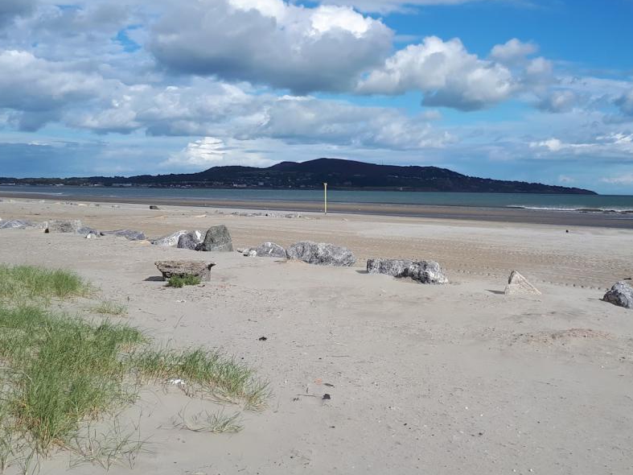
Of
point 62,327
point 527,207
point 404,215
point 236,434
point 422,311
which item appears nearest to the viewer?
point 236,434

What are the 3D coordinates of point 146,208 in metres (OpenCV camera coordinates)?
(-11.54, -1.94, 47.03)

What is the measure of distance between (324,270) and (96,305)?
523cm

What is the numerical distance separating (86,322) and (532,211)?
51.7 m

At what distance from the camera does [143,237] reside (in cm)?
2048

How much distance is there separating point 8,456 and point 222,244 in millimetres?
12814

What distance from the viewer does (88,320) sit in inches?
287

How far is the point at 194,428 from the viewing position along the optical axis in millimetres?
4540

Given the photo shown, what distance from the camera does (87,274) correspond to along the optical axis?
11.4 meters

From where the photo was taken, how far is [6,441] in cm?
388

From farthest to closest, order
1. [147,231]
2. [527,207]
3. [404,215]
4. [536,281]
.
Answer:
[527,207] > [404,215] > [147,231] > [536,281]

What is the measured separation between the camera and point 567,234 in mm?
27099

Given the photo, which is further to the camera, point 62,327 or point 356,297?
point 356,297

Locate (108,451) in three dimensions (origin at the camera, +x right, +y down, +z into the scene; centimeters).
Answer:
(-122, 127, 406)

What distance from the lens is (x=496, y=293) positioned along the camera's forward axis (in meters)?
10.6

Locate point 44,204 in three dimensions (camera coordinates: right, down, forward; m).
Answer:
(-18.81, -2.24, 48.45)

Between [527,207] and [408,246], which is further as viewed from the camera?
[527,207]

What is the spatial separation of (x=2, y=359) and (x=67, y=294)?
11.4ft

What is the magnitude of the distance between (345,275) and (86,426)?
26.7ft

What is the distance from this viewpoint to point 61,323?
6.27 meters

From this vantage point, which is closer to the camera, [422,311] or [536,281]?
[422,311]

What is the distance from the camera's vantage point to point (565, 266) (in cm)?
1699

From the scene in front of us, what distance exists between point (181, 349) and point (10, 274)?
3804mm
